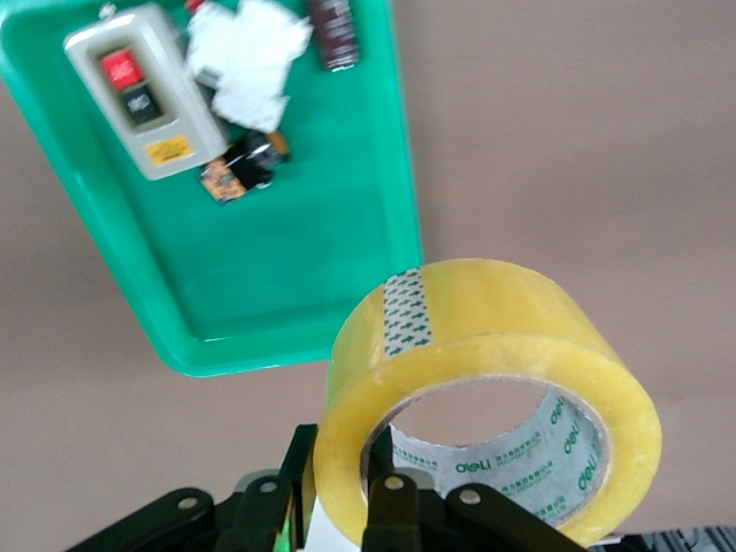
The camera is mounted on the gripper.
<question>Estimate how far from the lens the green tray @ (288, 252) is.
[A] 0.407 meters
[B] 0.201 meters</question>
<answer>A</answer>
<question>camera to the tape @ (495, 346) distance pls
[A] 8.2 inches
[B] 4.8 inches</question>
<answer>B</answer>
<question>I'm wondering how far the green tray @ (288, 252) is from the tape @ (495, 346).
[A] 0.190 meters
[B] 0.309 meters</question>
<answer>B</answer>
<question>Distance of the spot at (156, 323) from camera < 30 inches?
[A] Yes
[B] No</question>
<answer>A</answer>
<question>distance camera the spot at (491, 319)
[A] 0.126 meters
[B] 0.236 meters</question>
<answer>A</answer>
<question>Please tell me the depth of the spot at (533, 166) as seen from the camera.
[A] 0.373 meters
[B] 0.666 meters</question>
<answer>A</answer>
